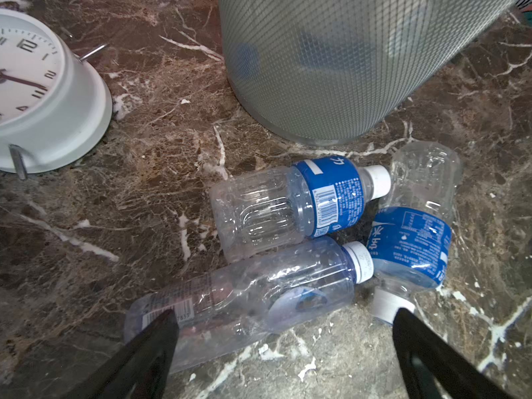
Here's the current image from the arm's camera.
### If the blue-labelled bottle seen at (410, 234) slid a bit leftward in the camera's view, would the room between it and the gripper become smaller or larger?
smaller

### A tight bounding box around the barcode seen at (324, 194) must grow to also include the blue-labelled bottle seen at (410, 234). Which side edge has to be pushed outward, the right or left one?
right

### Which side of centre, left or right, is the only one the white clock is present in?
left

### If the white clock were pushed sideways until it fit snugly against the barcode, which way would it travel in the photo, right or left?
right

